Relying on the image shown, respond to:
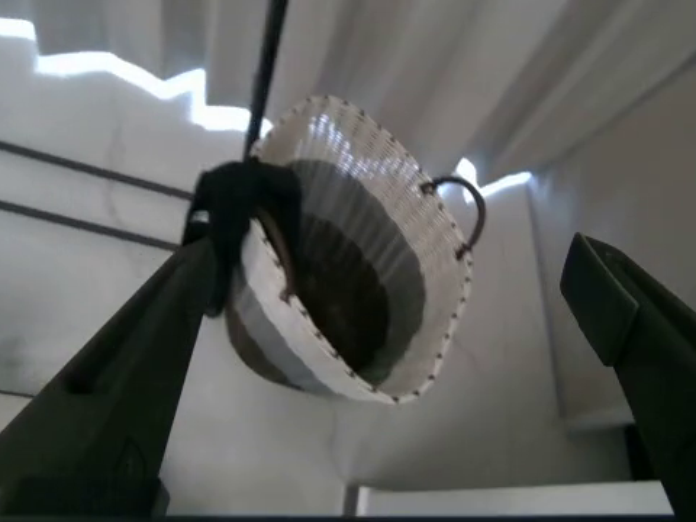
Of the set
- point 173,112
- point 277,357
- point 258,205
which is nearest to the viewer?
point 258,205

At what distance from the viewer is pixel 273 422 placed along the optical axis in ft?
3.23

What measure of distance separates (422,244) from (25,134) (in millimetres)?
936

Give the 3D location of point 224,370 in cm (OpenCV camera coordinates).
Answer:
(-26.2, 23.2, 99.5)

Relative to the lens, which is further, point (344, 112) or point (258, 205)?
point (344, 112)

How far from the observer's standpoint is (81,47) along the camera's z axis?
1.12 m

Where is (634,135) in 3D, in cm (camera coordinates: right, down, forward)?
(74.9, -32.8, 119.9)

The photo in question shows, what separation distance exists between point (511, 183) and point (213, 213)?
1.10 meters

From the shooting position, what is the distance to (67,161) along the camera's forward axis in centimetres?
107.0

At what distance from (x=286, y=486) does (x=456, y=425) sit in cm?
42.5

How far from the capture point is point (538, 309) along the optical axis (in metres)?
1.34

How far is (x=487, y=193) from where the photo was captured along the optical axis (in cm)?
143.2

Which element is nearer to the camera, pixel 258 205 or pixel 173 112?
pixel 258 205

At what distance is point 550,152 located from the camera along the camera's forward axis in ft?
4.56

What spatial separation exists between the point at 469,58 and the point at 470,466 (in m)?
0.94

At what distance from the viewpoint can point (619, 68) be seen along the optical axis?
3.606 ft

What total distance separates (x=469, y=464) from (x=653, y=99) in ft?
3.35

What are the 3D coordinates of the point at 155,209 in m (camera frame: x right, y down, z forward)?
(-0.448, -0.121, 1.094)

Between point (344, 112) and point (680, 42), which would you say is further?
point (680, 42)

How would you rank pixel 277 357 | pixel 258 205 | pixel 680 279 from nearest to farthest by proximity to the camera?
1. pixel 258 205
2. pixel 277 357
3. pixel 680 279

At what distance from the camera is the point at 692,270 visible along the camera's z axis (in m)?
0.99

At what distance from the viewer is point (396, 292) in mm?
955

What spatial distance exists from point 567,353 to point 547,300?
17.8 cm
